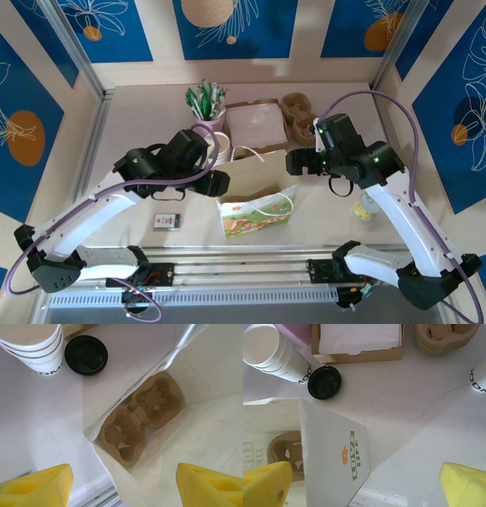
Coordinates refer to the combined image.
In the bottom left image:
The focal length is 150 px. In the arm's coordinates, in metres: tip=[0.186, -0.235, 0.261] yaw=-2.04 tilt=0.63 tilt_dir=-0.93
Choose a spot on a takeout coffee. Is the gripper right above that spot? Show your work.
Takeout coffee: at (86, 355)
Spot straight below the gripper: (90, 443)
Offset right in the picture ≈ -0.011 m
Offset up in the picture ≈ 0.194 m
Picture right, in the arm's axes = (cos(yaw), sin(yaw)) = (cos(-2.04), sin(-2.04)) = (-0.452, -0.892)
Picture up, in the arm's axes = (-sin(yaw), cos(yaw)) = (0.892, -0.452)
Move = offset right × picture right + offset up × picture up = -0.011 × (-0.452, -0.892) + 0.194 × (0.892, -0.452) = (0.178, -0.078) m
Target = tip + move = (0.186, -0.235) + (0.178, -0.078) = (0.364, -0.313) m
Length of the move = √(0.178² + (-0.078)²) = 0.194 m
Lined up (within 0.02 m)? 0.194 ≥ 0.02, so no
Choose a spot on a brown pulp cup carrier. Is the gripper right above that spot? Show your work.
Brown pulp cup carrier: at (140, 419)
Spot straight below the gripper: (90, 443)
Offset right in the picture ≈ 0.103 m
Offset up in the picture ≈ 0.049 m
Picture right, in the arm's axes = (cos(yaw), sin(yaw)) = (cos(-2.04), sin(-2.04)) = (-0.452, -0.892)
Picture up, in the arm's axes = (-sin(yaw), cos(yaw)) = (0.892, -0.452)
Move = offset right × picture right + offset up × picture up = 0.103 × (-0.452, -0.892) + 0.049 × (0.892, -0.452) = (-0.003, -0.114) m
Target = tip + move = (0.186, -0.235) + (-0.003, -0.114) = (0.183, -0.349) m
Length of the move = √((-0.003)² + (-0.114)²) = 0.114 m
Lined up (within 0.02 m)? 0.114 ≥ 0.02, so no
